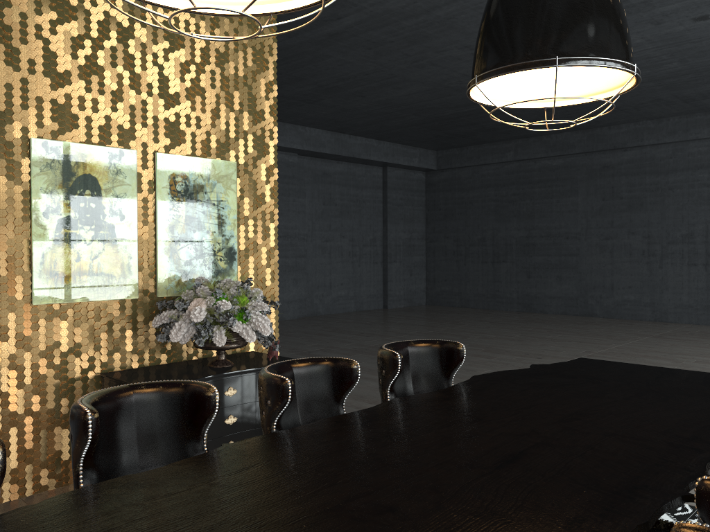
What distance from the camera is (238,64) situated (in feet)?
16.7

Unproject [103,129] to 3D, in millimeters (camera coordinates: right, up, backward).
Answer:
(-1754, 907, -4290)

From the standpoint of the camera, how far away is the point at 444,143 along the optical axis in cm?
1594

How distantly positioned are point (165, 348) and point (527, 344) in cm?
705

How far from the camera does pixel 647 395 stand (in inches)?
107

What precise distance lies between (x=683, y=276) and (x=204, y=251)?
11.4m

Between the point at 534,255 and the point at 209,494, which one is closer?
the point at 209,494

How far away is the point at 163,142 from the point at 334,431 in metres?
3.14

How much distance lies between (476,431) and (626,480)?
1.89ft

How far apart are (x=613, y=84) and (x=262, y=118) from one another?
11.3ft

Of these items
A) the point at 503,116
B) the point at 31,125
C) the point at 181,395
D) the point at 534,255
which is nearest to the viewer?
the point at 181,395

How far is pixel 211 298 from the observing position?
421 centimetres

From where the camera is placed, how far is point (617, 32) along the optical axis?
6.80 ft

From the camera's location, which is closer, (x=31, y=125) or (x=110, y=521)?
(x=110, y=521)

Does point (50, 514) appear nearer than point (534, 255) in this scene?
Yes

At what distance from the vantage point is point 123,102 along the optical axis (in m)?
4.40

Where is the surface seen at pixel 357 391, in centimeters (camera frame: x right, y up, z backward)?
(3, -147, -687)

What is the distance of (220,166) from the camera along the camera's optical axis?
494cm

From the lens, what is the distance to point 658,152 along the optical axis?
520 inches

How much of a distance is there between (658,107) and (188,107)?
1037 centimetres

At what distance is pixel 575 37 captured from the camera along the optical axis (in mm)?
2023

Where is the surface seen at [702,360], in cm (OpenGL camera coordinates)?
(488, -142, -864)

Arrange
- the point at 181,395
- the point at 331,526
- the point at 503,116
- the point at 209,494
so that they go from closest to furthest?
the point at 331,526, the point at 209,494, the point at 181,395, the point at 503,116
